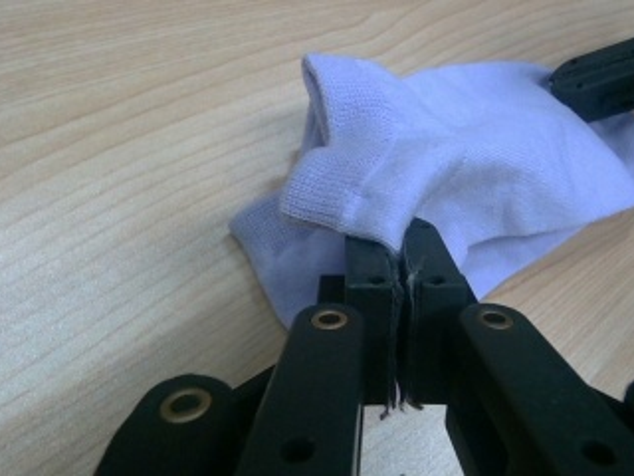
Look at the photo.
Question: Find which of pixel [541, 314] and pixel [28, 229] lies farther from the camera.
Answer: pixel [541, 314]

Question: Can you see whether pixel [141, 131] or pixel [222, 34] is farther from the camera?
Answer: pixel [222, 34]

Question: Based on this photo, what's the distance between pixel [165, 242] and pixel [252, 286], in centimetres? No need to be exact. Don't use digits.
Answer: three centimetres

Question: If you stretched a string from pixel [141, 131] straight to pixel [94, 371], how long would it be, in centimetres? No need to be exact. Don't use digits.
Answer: eight centimetres

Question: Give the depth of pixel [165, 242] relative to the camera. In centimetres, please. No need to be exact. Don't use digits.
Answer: thirteen centimetres

